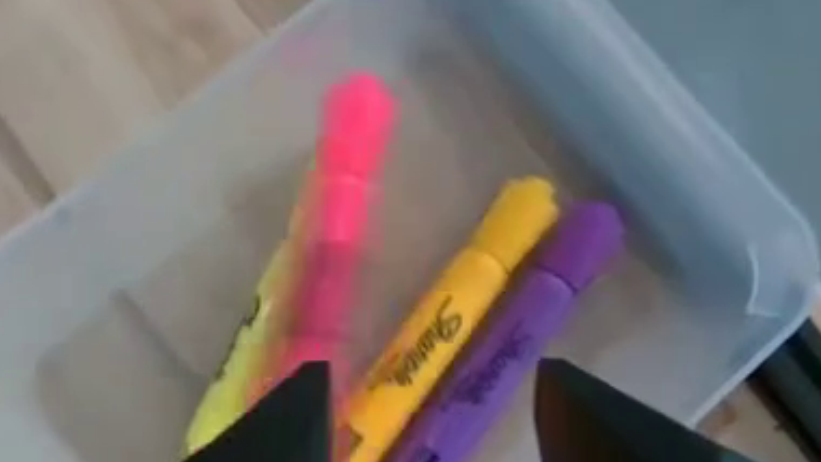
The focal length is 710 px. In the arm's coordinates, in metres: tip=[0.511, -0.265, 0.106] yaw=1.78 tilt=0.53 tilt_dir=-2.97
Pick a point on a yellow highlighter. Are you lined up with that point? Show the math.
Yellow highlighter: at (437, 327)
Spot straight below the gripper: (412, 405)
Error right in the image ~ 0.007 m
Error up in the image ~ 0.022 m
Image right, in the arm's axes = (cos(yaw), sin(yaw)) = (cos(1.78), sin(1.78)) = (-0.208, 0.978)
Image up, in the arm's axes = (-sin(yaw), cos(yaw)) = (-0.978, -0.208)
Move = error right * image right + error up * image up = 0.007 * (-0.208, 0.978) + 0.022 * (-0.978, -0.208) = (-0.023, 0.002) m
Target = tip + move = (0.511, -0.265) + (-0.023, 0.002) = (0.488, -0.263) m
Distance to move = sqrt((-0.023)**2 + 0.002**2) = 0.023 m
Lined up (within 0.02 m)? 0.023 >= 0.02, so no
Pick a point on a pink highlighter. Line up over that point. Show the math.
Pink highlighter: at (322, 249)
Spot straight below the gripper: (412, 405)
Error right in the image ~ -0.026 m
Error up in the image ~ 0.043 m
Image right, in the arm's axes = (cos(yaw), sin(yaw)) = (cos(1.78), sin(1.78)) = (-0.208, 0.978)
Image up, in the arm's axes = (-sin(yaw), cos(yaw)) = (-0.978, -0.208)
Move = error right * image right + error up * image up = -0.026 * (-0.208, 0.978) + 0.043 * (-0.978, -0.208) = (-0.037, -0.034) m
Target = tip + move = (0.511, -0.265) + (-0.037, -0.034) = (0.474, -0.299) m
Distance to move = sqrt((-0.037)**2 + (-0.034)**2) = 0.050 m
Already lined up (within 0.02 m)? 0.050 >= 0.02, so no
